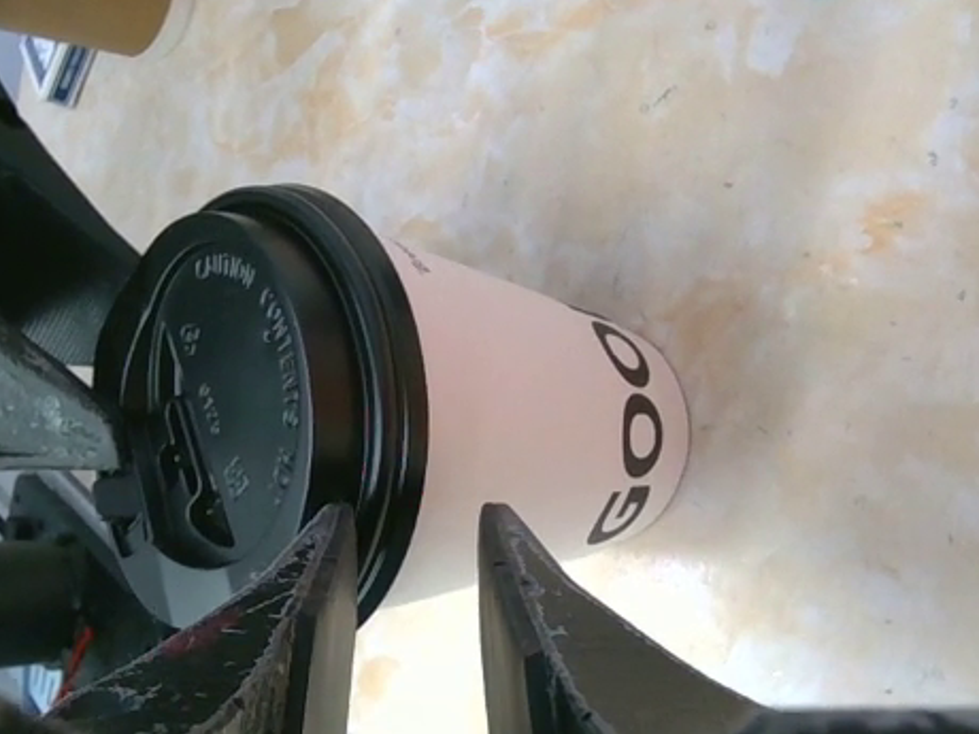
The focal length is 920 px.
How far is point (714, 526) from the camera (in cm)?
22.7
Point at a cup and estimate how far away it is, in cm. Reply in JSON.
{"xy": [326, 369], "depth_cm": 14.7}
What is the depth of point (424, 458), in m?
0.152
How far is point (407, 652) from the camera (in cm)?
30.4
